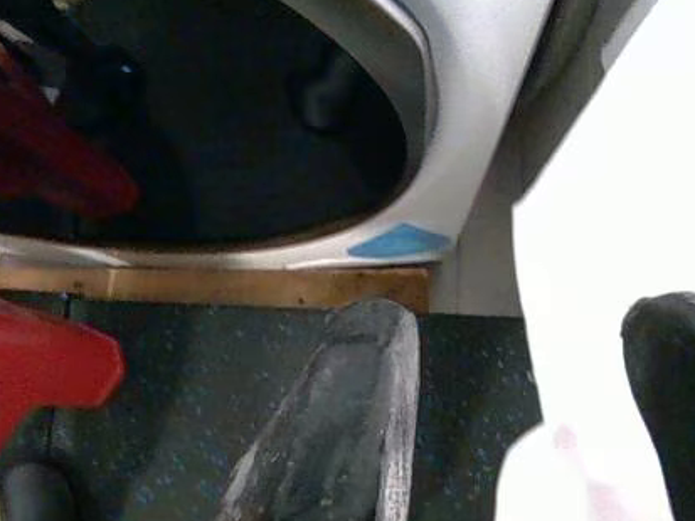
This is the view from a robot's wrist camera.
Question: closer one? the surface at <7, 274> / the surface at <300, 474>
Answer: The surface at <300, 474>, it seems.

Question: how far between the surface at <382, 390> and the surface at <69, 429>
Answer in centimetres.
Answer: Approximately 68.8cm.

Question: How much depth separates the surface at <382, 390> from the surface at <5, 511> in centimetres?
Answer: I'd say 57.7cm.

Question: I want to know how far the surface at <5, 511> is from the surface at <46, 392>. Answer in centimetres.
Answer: 13.9cm or so.

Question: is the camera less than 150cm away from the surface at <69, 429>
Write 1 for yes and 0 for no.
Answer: 1

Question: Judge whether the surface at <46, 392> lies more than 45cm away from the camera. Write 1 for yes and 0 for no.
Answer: 1

